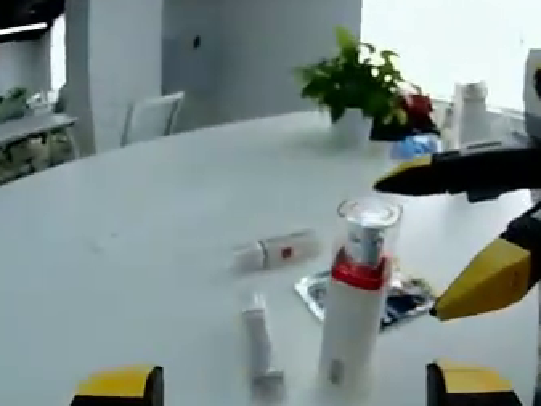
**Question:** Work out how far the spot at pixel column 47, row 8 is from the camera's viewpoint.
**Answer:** approximately 409.0 centimeters

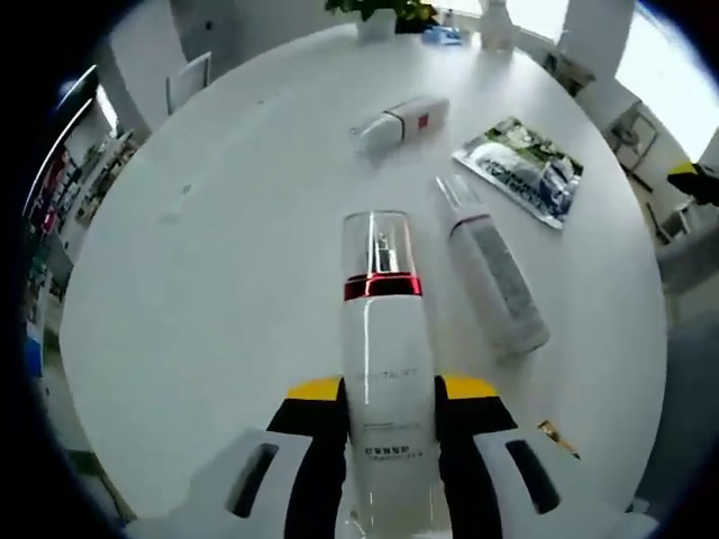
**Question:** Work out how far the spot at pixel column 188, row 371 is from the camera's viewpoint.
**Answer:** approximately 12.1 centimeters

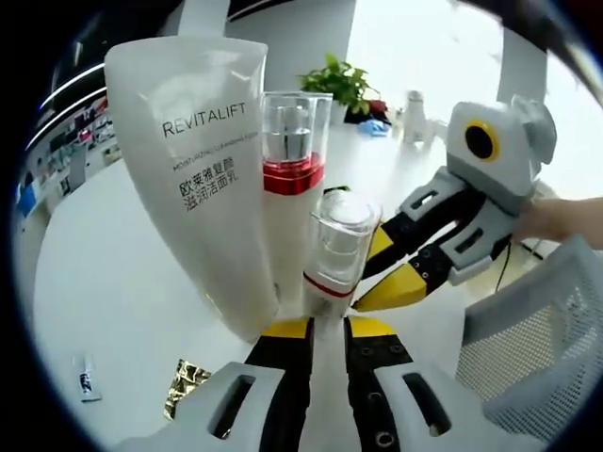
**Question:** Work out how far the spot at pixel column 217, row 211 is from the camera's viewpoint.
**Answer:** approximately 5.7 centimeters

